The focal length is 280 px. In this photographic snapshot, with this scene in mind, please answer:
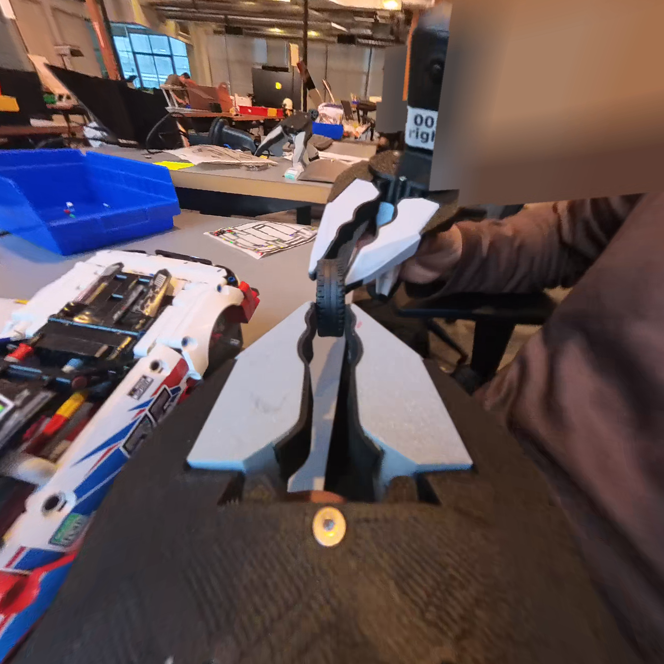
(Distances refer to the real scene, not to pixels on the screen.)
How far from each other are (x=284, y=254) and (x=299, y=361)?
0.415 meters

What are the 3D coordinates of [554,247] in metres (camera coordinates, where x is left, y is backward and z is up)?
(-0.248, -0.310, 0.094)

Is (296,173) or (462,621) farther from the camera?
(296,173)

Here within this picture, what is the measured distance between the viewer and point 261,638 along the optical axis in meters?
0.038

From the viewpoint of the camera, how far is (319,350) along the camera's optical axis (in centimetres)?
28.7

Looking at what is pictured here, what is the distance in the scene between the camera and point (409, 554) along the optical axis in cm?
4.6

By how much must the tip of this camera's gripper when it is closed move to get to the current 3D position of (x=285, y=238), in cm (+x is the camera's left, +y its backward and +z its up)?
(9.0, -38.3, 16.5)

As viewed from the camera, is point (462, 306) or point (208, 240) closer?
point (462, 306)

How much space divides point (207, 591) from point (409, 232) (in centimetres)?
18.1

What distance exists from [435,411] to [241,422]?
5.2 centimetres

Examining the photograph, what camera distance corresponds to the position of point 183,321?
16.7 cm

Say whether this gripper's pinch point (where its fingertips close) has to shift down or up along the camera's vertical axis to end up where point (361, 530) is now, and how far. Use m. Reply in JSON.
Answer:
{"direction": "down", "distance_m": 0.050}

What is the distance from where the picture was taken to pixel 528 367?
9.74 inches

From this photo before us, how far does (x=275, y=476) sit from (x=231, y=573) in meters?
0.026

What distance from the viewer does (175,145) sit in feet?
2.885

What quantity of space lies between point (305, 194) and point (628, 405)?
1.878ft

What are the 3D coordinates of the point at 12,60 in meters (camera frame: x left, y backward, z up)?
(4.695, -4.100, 4.003)

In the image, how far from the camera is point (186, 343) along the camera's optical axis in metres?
0.162

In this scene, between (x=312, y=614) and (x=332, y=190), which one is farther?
(x=332, y=190)

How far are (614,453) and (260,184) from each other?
25.11 inches

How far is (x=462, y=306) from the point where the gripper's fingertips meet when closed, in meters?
0.247

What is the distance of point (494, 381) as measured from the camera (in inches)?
11.30

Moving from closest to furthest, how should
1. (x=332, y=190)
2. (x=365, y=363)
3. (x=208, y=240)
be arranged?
1. (x=365, y=363)
2. (x=332, y=190)
3. (x=208, y=240)

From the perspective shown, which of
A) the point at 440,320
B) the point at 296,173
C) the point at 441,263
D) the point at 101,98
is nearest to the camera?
the point at 441,263

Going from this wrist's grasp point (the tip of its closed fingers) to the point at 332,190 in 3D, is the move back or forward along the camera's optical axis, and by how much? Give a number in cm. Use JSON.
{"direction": "forward", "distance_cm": 5.7}

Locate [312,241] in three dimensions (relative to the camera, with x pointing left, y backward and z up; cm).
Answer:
(3.7, -53.0, 17.1)

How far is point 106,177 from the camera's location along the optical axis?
1.891 ft
